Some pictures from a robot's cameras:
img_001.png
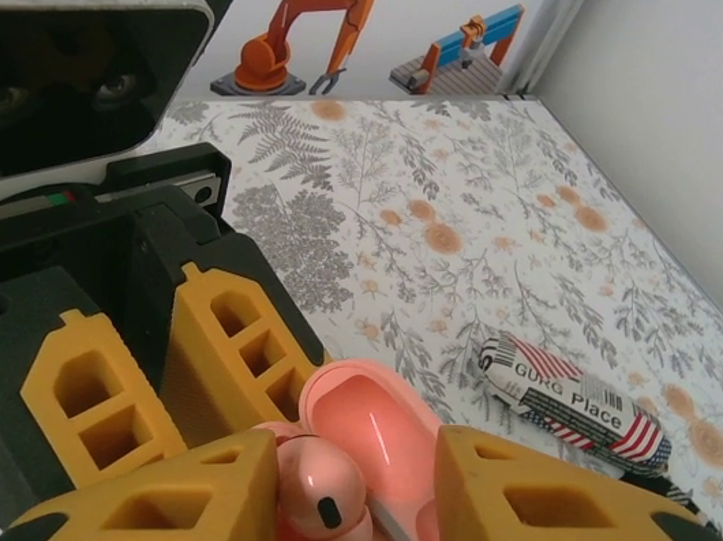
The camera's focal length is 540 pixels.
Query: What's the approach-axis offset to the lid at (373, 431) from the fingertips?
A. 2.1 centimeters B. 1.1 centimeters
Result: B. 1.1 centimeters
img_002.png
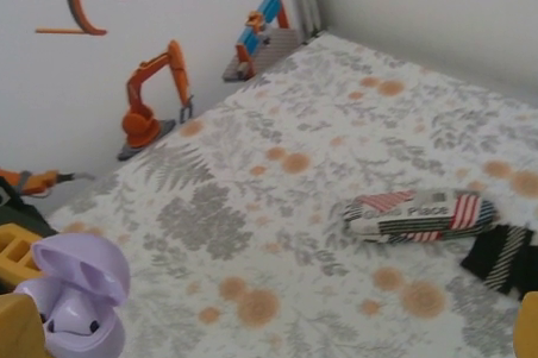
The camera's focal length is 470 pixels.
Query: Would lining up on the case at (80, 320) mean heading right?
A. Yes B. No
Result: B. No
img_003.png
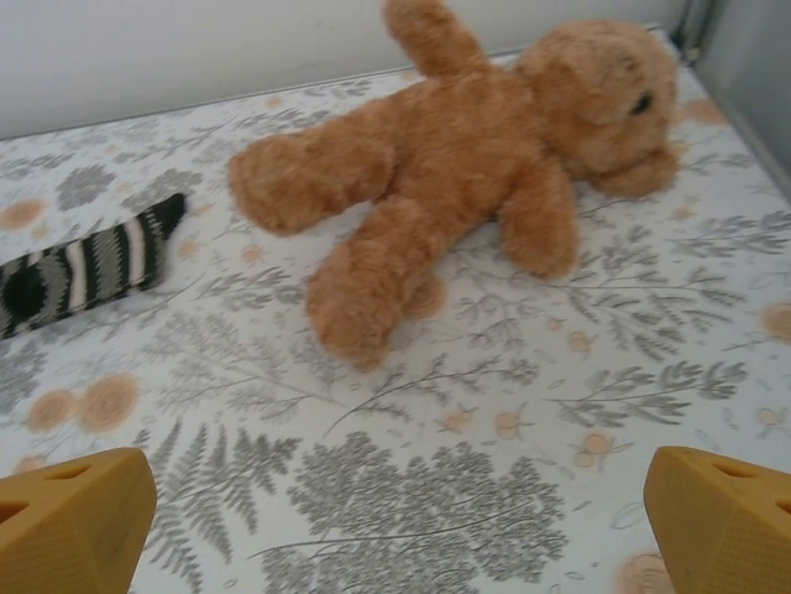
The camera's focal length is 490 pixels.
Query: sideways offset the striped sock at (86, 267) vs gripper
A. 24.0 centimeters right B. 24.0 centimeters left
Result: B. 24.0 centimeters left
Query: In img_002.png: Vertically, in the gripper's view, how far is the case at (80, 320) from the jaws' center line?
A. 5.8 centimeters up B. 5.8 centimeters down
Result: B. 5.8 centimeters down
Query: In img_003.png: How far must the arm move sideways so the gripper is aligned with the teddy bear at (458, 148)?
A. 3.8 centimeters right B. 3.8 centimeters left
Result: A. 3.8 centimeters right
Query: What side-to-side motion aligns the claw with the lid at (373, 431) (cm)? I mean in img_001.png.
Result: 0.3 centimeters right
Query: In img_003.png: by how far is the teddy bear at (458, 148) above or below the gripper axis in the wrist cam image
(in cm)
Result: 1.9 centimeters up
